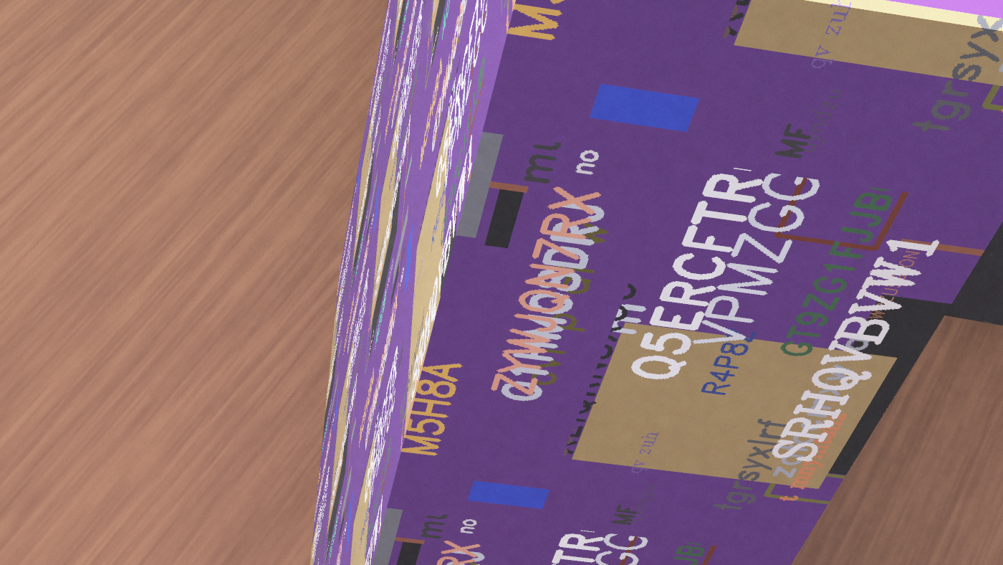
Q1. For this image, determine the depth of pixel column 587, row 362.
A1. Pixel column 587, row 362 sits 20.9 centimeters from the camera.

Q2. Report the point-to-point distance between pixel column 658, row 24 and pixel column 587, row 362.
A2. The real-world distance between pixel column 658, row 24 and pixel column 587, row 362 is approximately 5.3 centimeters.

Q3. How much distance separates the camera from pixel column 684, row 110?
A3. Pixel column 684, row 110 sits 17.6 centimeters from the camera.

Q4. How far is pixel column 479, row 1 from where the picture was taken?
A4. Looking through the camera, pixel column 479, row 1 is about 19.9 centimeters away.

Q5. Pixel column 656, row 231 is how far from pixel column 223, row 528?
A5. Straight-line distance, pixel column 223, row 528 to pixel column 656, row 231: 27.7 centimeters.

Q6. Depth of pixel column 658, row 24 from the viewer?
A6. As far as I can tell, pixel column 658, row 24 is 16.7 centimeters from the camera.

